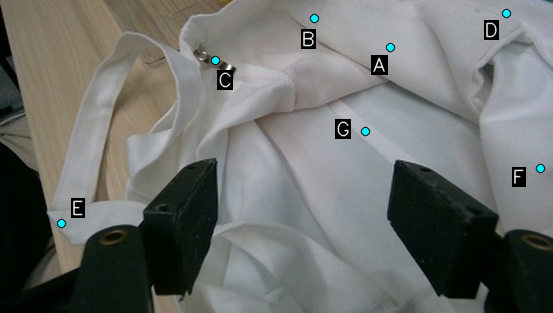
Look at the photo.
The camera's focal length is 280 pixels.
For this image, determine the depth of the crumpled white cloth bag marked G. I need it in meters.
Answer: The camera is 0.210 meters from the crumpled white cloth bag marked G.
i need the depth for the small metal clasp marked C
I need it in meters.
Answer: Roughly 0.225 meters.
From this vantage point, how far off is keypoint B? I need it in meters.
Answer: About 0.237 meters from the camera.
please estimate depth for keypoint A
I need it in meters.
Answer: It's 0.206 meters away.
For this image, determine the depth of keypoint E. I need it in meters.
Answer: Close to 0.160 meters.
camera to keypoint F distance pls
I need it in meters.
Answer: Close to 0.137 meters.
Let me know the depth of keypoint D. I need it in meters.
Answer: Roughly 0.170 meters from the viewpoint.
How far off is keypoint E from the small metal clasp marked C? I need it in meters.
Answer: Somewhere around 0.151 meters.
